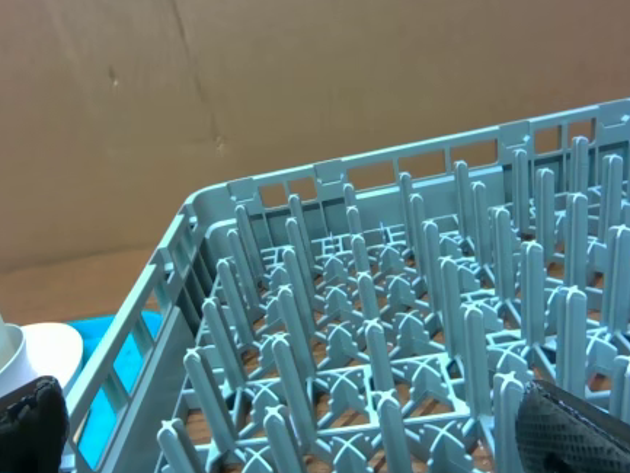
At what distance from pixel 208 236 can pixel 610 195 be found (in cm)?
36.6

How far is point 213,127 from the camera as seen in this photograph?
58.3 cm

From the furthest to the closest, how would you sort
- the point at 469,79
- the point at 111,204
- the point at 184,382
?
the point at 111,204 → the point at 469,79 → the point at 184,382

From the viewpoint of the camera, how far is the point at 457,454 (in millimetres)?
256

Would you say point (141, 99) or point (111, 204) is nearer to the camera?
point (141, 99)

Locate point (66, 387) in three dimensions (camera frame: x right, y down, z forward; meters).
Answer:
(-0.200, 0.122, 0.369)

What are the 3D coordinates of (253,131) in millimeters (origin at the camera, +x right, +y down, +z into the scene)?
(-77, -131, 584)

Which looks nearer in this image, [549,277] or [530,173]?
[549,277]

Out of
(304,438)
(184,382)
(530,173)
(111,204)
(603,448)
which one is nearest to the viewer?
(603,448)

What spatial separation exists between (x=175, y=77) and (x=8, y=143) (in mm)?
253

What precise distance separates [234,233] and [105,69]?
292 millimetres

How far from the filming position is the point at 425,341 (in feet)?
1.137

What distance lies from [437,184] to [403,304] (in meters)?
0.148

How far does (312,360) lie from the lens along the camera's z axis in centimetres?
34.5

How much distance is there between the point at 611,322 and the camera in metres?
0.329

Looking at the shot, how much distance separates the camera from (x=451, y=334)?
33.2 cm

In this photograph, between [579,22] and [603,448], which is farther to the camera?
[579,22]

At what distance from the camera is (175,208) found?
0.635 m

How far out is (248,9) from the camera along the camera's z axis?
0.521 m

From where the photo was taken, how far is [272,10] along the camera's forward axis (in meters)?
0.522

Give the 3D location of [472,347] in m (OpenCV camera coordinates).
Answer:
(0.086, 0.061, 0.266)

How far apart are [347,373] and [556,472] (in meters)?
0.257

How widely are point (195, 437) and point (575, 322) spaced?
0.256m
